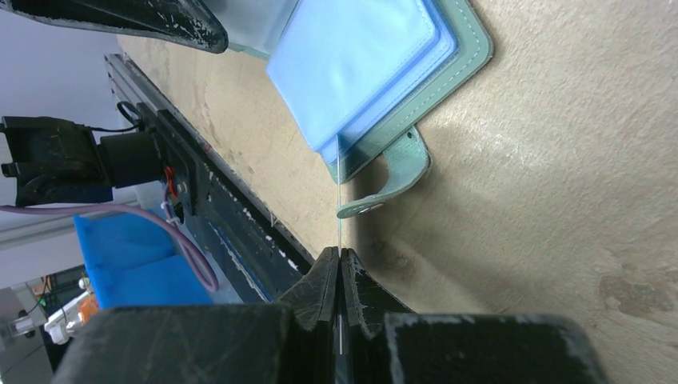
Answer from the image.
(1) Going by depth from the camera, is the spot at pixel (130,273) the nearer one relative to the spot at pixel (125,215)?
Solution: Yes.
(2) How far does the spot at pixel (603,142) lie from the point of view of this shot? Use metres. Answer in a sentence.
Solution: It's 0.093 m away.
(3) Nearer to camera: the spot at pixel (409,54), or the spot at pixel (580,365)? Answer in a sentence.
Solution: The spot at pixel (580,365) is the nearer one.
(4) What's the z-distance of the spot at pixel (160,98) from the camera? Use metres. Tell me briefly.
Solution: Somewhere near 0.425 m.
